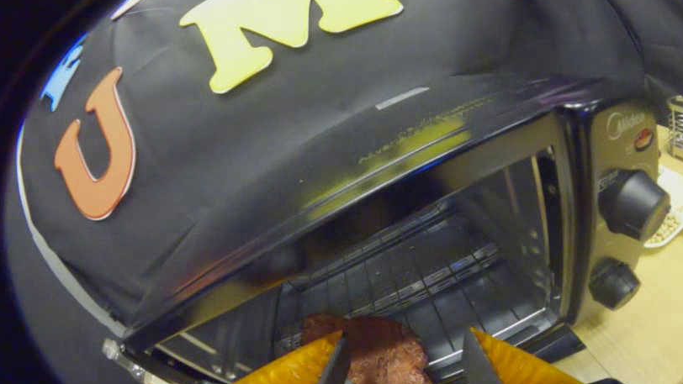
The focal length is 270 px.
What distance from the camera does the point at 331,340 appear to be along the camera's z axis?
0.129 meters

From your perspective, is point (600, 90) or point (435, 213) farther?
point (435, 213)

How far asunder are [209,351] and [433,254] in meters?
0.226

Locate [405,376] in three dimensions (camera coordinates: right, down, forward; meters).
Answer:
(0.030, 0.123, 0.120)

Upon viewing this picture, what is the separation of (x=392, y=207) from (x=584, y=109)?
80mm

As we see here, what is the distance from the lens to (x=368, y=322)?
0.171 meters

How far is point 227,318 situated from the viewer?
19.6 centimetres

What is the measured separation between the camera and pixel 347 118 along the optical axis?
16.41 inches

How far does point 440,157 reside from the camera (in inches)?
2.99

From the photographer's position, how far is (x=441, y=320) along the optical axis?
17.1 centimetres

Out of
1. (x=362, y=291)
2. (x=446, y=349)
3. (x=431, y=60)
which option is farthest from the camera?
(x=431, y=60)

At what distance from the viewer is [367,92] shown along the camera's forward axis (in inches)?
16.10

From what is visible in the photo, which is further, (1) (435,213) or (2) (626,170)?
(1) (435,213)

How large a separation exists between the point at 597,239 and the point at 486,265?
12.2cm

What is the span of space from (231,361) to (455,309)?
0.187 meters

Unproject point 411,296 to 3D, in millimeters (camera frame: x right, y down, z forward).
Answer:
(57, 102, 209)

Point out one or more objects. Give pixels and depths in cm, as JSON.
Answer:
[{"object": "open toaster oven", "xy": [403, 259], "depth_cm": 26.0}]

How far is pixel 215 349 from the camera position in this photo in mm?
157
